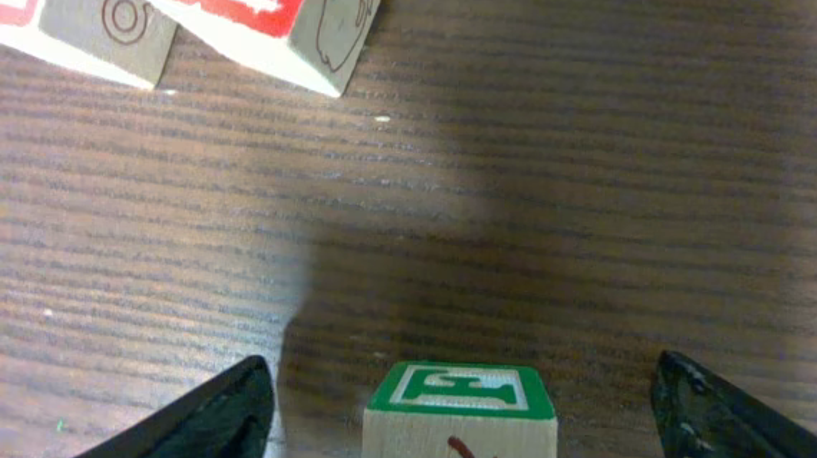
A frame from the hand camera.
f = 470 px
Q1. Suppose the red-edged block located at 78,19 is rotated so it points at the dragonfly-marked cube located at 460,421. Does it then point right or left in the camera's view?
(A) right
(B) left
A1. (A)

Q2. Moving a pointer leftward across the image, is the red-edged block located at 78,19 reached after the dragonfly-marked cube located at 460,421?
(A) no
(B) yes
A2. (B)

